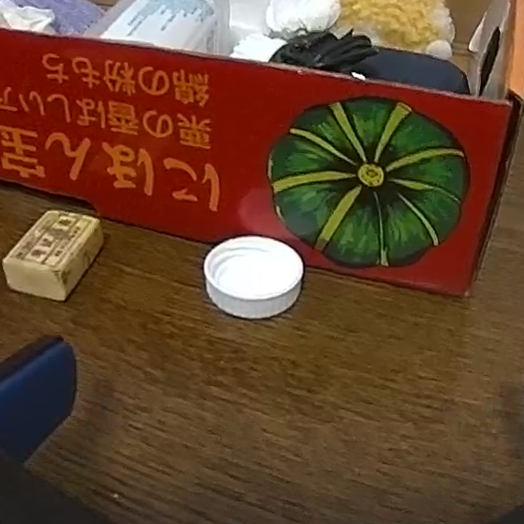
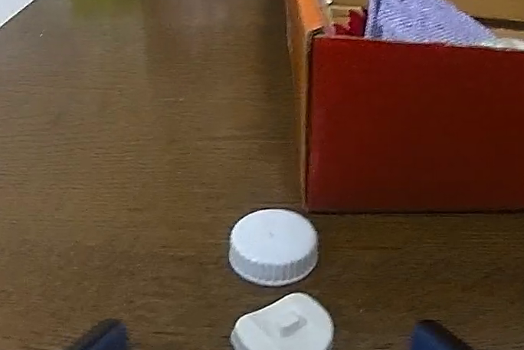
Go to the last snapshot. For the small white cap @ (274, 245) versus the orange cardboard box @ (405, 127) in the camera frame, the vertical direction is down.
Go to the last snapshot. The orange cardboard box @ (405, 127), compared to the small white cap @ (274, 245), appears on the right side in the image.
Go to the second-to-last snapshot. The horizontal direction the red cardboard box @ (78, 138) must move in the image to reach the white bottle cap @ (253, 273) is right.
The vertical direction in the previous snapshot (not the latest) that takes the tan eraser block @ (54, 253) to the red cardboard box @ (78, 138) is up.
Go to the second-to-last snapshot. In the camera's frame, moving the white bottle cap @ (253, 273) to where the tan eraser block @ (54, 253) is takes 64 mm left, 6 mm up and 3 mm back.
